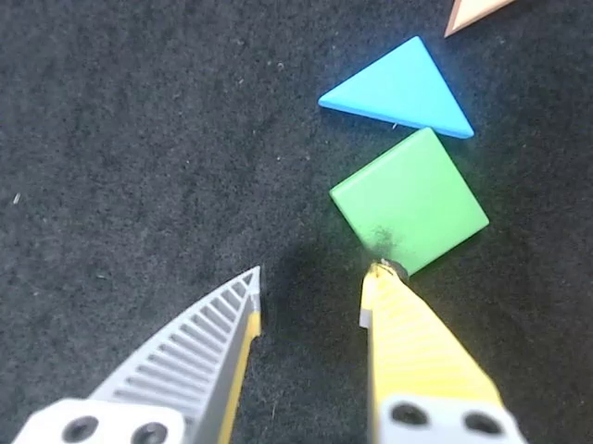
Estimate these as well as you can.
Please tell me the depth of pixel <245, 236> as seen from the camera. Around 13.3 centimetres.
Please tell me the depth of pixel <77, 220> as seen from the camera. Around 13.3 centimetres.
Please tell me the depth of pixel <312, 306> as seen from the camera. Around 13.5 centimetres.
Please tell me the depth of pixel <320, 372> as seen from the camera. Around 13.7 centimetres.
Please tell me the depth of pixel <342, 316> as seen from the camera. Around 13.5 centimetres.
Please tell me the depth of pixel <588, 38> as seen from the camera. Around 12.9 centimetres.
